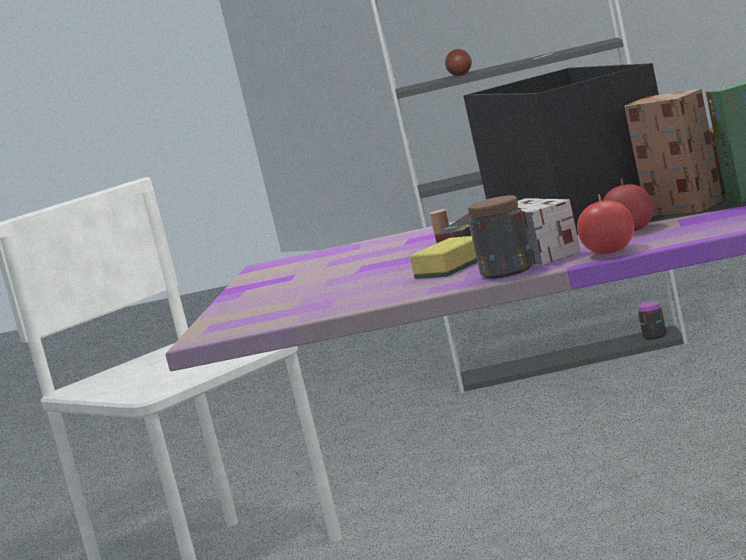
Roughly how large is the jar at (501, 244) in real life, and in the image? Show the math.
Actual size: about 11.2 cm
Edges: (491, 198), (508, 276)
Apparent size = sqrt((508 - 491)^2 + (276 - 198)^2) = 80 px
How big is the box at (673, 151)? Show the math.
Actual size: about 17.9 cm
Edges: (662, 94), (685, 212)
Apparent size = sqrt((685 - 662)^2 + (212 - 94)^2) = 120 px
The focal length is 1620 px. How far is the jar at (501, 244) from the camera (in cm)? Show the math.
Distance = focal length * actual size / apparent size = 1620 * 11.2 / 80 = 226.8 cm
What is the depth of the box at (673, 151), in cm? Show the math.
Distance = focal length * actual size / apparent size = 1620 * 17.9 / 120 = 241.6 cm
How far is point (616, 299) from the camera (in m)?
5.254
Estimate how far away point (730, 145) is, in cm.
238.9
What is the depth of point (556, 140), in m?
2.454
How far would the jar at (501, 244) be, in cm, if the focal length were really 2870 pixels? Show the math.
Distance = focal length * actual size / apparent size = 2870 * 11.2 / 80 = 401.8 cm
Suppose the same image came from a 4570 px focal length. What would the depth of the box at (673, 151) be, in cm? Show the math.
Distance = focal length * actual size / apparent size = 4570 * 17.9 / 120 = 681.7 cm
